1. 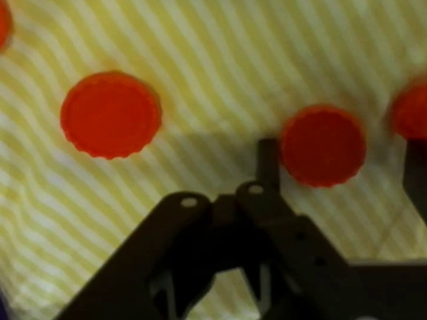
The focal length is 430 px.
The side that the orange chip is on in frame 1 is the right.
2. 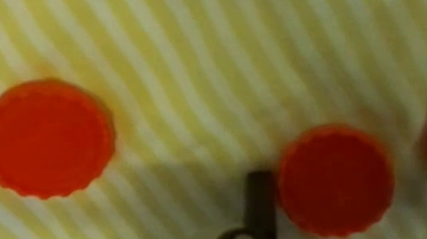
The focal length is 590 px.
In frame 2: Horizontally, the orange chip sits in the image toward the right.
